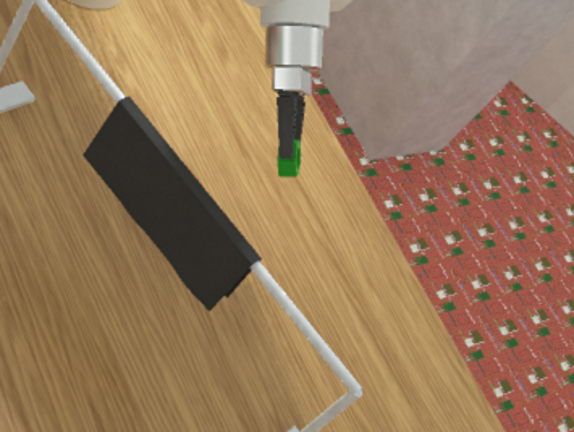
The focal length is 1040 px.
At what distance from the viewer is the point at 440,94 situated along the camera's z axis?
9.613 ft

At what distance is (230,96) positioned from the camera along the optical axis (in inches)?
60.88

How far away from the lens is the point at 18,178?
1.270 meters

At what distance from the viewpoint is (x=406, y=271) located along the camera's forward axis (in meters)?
1.524

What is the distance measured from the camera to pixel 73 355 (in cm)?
117.4

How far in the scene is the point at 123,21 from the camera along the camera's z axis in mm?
1521

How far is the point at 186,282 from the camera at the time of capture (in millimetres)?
1139

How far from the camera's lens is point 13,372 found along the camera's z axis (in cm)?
112.6
